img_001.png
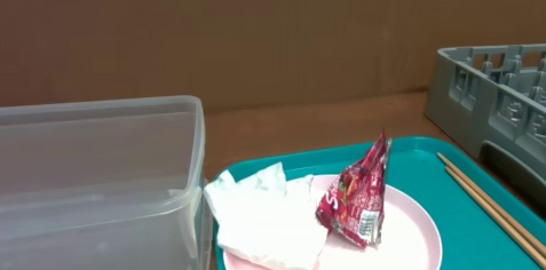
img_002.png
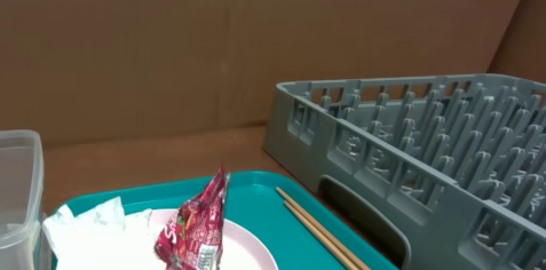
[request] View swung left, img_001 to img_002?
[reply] no
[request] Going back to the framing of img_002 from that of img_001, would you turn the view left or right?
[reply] right
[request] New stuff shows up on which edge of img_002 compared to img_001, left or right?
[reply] right
